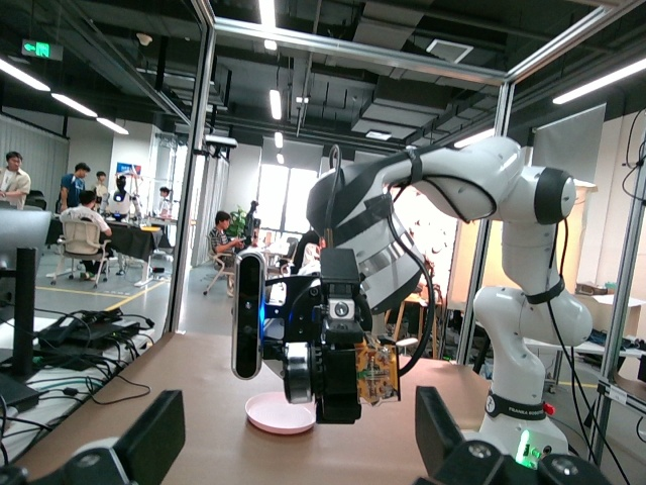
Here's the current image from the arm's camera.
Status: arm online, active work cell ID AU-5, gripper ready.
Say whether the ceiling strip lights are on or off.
The ceiling strip lights are on.
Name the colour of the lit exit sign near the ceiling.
The lit exit sign is green.
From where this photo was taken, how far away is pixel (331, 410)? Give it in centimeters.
31.0 cm
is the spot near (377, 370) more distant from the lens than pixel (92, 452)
yep
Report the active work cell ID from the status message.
The active work cell ID is AU-5.
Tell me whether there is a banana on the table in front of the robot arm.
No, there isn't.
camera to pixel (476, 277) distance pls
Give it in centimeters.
166.7 cm
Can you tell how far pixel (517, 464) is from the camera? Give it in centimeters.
10.6 cm
